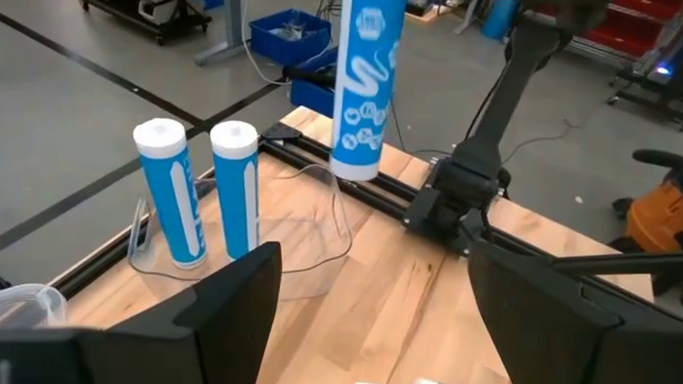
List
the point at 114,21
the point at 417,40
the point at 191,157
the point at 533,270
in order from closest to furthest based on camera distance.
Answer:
1. the point at 533,270
2. the point at 191,157
3. the point at 114,21
4. the point at 417,40

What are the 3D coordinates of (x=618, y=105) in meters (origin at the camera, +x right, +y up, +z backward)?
(2.432, 0.757, -3.119)

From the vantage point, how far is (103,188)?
1669 millimetres

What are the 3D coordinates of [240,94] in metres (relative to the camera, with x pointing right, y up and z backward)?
(-0.660, 0.634, -2.358)

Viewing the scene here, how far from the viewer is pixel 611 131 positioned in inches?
109.42

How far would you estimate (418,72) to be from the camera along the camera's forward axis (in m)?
2.934

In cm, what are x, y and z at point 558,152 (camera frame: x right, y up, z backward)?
(149.9, 27.3, -246.4)

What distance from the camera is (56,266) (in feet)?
4.501

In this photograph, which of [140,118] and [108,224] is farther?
[140,118]

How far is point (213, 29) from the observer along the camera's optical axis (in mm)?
2955

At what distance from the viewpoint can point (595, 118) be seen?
2.907m

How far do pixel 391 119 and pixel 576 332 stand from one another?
240.7 centimetres

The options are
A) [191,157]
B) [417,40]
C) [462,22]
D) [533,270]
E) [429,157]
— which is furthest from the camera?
[462,22]

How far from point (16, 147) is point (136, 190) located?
0.667m

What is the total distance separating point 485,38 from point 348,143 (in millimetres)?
4079

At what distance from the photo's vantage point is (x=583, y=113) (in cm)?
292.1

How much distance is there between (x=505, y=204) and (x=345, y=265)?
1.184ft

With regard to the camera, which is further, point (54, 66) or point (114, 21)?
point (114, 21)

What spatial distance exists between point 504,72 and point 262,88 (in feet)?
7.004

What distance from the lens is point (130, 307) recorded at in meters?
0.452

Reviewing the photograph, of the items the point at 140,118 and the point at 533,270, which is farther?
the point at 140,118

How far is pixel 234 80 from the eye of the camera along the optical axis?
246.8 centimetres

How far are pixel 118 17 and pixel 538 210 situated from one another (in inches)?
123.72
